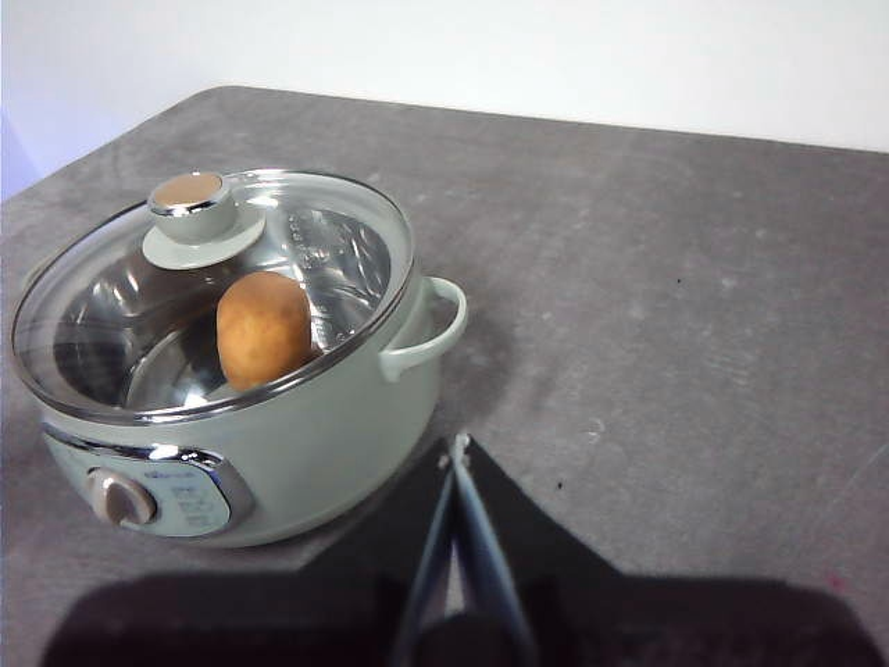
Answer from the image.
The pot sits 312 millimeters from the camera.
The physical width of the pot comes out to 235 millimeters.
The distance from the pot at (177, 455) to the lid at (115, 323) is 168 millimeters.
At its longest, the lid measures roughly 236 millimeters.
